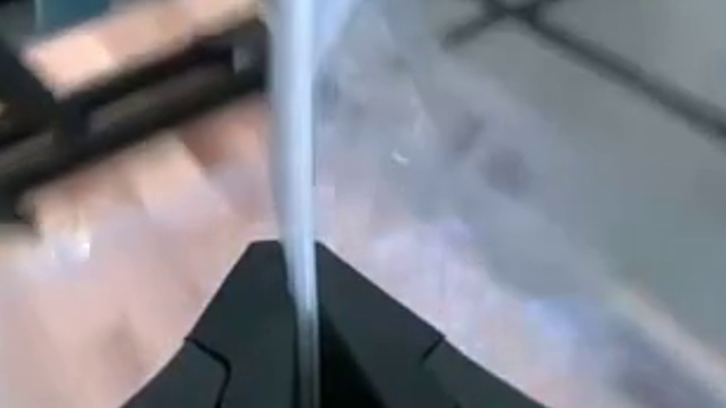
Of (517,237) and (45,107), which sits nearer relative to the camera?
(45,107)

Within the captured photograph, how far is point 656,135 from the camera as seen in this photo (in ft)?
5.92

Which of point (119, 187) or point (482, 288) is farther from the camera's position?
point (119, 187)

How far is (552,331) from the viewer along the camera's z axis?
1.350ft

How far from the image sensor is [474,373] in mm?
72

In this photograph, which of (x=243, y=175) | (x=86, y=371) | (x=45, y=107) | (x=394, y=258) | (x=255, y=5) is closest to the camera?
(x=45, y=107)

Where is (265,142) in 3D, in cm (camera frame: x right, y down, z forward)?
(-6.8, -4.2, 52.6)

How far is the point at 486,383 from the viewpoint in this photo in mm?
71

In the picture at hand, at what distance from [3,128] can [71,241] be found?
0.391 feet

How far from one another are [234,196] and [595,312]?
0.712 ft

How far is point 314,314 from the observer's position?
0.285ft

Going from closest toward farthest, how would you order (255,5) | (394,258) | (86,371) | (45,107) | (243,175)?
(45,107) → (86,371) → (394,258) → (243,175) → (255,5)

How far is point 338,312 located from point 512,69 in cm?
198.1

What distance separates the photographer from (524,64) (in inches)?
79.26

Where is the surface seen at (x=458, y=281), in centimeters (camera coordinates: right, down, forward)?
(4.9, 4.1, 43.5)

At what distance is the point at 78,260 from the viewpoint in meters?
0.45

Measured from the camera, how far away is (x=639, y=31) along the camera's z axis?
210.0 cm

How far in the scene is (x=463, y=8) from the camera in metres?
2.21

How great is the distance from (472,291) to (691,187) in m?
1.39

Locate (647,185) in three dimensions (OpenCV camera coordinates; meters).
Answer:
(0.566, -0.043, 1.694)

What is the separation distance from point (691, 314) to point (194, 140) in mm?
1164

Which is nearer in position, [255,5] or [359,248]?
[359,248]

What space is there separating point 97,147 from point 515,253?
28.2 cm
